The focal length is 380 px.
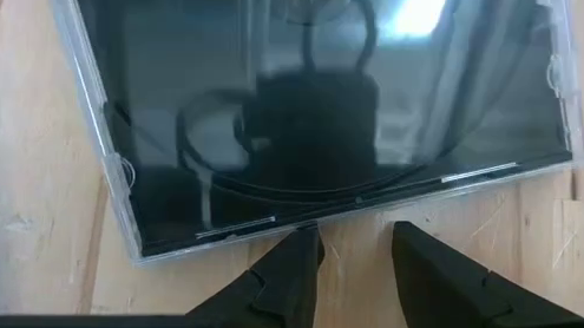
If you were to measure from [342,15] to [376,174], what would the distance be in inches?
1.69

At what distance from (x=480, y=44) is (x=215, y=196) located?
80mm

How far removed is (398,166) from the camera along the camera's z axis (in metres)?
0.10

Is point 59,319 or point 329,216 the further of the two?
point 329,216

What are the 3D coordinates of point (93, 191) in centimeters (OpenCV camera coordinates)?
(-5.2, 0.7, 10.4)

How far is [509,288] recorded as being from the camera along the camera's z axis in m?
0.07

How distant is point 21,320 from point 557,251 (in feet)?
0.35

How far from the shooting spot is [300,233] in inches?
3.80

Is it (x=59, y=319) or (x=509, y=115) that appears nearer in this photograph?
(x=59, y=319)

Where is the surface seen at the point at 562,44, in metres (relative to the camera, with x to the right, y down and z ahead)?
(0.071, -0.031, 0.096)

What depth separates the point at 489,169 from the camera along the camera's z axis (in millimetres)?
94

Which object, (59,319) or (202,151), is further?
(202,151)

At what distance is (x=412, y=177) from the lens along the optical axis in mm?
96

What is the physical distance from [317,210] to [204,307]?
4.2cm

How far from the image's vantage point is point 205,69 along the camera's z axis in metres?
0.10

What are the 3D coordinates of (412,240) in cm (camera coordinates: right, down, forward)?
(2.9, 1.8, 9.0)

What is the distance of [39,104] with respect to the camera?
108 millimetres

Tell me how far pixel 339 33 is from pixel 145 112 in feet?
0.18

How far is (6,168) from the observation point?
0.11 metres

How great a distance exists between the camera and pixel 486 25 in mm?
98

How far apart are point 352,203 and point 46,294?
0.273 feet
